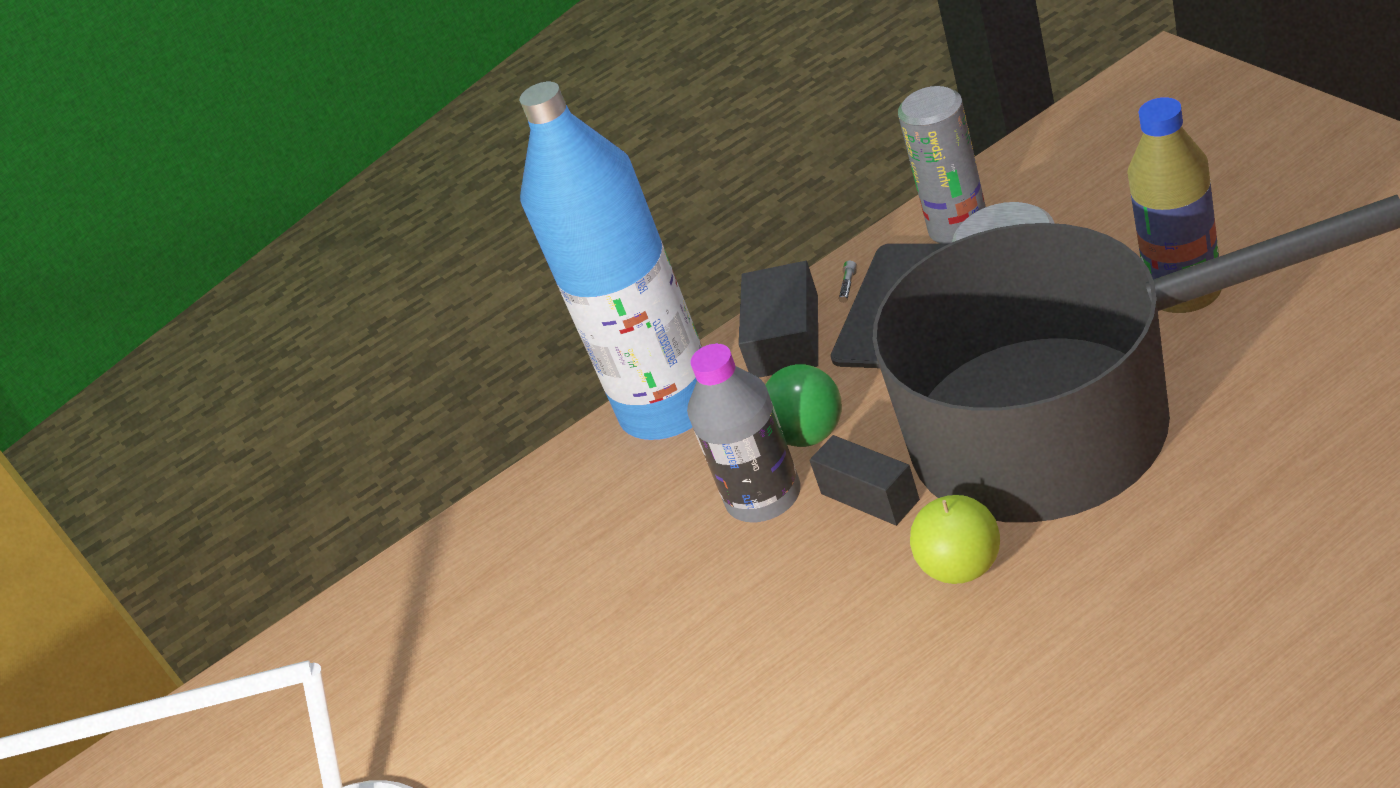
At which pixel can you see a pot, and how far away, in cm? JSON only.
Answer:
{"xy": [1048, 343], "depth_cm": 132.1}

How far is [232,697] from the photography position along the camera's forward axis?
39.54 inches

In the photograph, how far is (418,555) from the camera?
4.461 feet

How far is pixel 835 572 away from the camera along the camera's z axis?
121.6cm

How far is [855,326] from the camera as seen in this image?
55.04 inches

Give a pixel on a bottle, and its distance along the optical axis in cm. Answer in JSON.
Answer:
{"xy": [609, 266], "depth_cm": 126.2}

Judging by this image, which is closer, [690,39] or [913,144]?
[913,144]

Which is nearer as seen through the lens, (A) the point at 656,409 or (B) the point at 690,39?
(A) the point at 656,409

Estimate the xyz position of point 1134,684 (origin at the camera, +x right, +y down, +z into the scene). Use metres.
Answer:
(0.277, 0.185, 1.072)

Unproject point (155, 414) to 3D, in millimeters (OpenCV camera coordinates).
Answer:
(-1066, 40, 3295)

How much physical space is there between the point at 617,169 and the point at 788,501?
28.0 centimetres

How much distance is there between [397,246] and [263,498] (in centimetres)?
71.0

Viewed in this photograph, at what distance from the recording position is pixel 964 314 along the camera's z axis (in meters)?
1.306

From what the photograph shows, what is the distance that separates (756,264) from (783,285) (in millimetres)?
1679

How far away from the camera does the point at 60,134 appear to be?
127.75 inches

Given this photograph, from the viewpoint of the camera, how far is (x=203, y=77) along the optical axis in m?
3.423

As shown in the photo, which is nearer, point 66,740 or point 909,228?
point 66,740

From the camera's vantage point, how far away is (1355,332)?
1.240 m

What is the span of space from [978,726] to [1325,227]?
40.8 cm
